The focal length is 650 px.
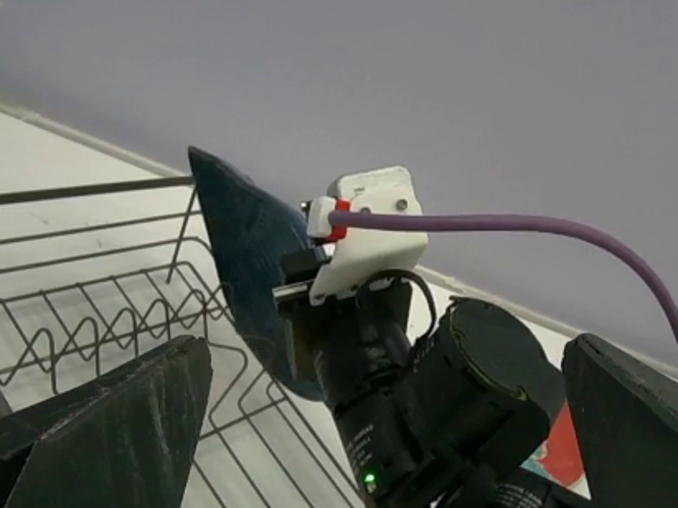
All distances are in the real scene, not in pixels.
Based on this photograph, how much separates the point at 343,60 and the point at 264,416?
1.223 ft

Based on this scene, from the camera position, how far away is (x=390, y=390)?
1.104 feet

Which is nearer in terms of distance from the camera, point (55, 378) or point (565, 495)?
point (565, 495)

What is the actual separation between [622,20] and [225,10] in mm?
403

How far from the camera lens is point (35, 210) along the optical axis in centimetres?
62.9

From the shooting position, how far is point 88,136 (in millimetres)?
752

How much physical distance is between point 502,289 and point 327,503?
18.02 inches

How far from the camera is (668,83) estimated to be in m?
0.679

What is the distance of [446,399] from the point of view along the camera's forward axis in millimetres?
285

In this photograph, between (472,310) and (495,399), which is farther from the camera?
(472,310)

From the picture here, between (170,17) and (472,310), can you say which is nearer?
(472,310)

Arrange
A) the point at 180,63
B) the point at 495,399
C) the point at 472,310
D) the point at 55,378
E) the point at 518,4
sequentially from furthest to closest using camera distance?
the point at 180,63, the point at 518,4, the point at 55,378, the point at 472,310, the point at 495,399

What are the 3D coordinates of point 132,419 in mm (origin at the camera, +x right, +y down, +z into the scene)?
(-35, 28, 113)

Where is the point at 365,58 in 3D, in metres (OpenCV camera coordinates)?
(0.029, -0.205, 0.686)

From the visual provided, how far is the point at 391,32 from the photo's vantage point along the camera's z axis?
2.184 ft

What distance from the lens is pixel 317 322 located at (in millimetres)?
368

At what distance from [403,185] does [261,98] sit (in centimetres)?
43.4

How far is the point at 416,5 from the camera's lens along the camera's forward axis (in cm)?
64.7

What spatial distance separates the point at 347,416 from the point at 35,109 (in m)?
0.577

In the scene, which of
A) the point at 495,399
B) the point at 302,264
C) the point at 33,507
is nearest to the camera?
the point at 33,507

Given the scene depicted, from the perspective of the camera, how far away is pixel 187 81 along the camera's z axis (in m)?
0.715

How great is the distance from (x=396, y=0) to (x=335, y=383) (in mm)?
440

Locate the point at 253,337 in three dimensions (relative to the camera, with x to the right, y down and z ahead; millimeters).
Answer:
(-67, 67, 522)
